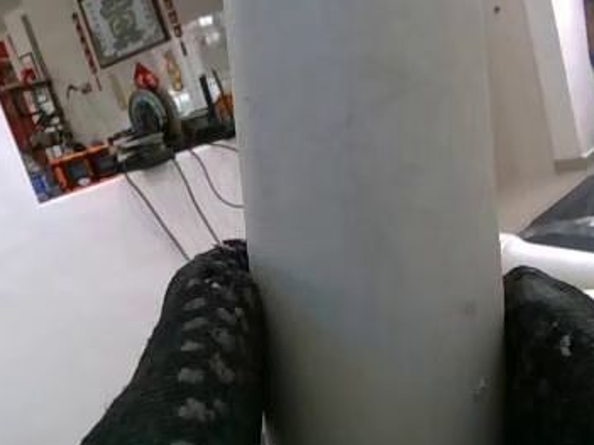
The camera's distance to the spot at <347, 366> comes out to 8 centimetres.
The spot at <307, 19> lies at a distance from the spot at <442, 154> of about 2 centimetres.
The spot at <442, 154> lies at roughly 8 centimetres from the camera.
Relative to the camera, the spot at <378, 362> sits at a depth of 8 centimetres.
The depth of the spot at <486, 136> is 8 centimetres.
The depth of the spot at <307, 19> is 8 centimetres.
